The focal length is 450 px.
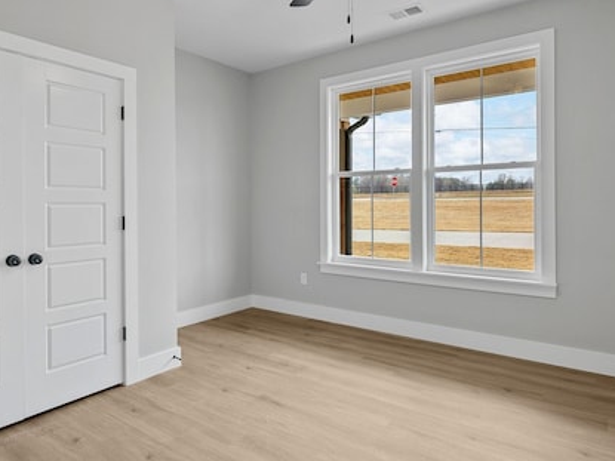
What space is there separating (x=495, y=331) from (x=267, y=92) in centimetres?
340

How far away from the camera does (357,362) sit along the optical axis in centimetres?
361

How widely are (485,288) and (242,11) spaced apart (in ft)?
9.96

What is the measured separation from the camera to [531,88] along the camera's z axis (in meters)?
3.68

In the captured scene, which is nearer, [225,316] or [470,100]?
[470,100]

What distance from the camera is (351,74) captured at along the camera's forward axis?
14.7 feet

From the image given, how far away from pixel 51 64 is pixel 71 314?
155cm

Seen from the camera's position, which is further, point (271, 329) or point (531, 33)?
point (271, 329)

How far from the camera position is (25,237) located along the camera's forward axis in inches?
97.7

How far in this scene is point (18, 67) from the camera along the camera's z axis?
240 centimetres

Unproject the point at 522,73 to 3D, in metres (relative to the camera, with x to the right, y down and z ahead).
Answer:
(1.75, -1.30, 3.71)

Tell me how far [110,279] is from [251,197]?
2581mm

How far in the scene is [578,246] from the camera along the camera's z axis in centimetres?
347

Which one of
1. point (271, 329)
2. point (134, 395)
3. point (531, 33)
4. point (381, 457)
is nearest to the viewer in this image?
point (381, 457)

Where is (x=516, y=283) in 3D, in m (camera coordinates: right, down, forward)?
(1.64, 0.41, 3.70)

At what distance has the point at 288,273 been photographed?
5100 mm

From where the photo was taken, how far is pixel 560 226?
139 inches

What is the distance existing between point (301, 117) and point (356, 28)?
119 centimetres

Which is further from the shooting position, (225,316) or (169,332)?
(225,316)

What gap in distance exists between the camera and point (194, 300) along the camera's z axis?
4704 mm

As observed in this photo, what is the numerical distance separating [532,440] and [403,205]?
7.55ft

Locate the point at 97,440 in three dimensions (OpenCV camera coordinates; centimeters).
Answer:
(-112, 111, 238)

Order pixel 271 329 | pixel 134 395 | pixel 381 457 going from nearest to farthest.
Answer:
pixel 381 457, pixel 134 395, pixel 271 329
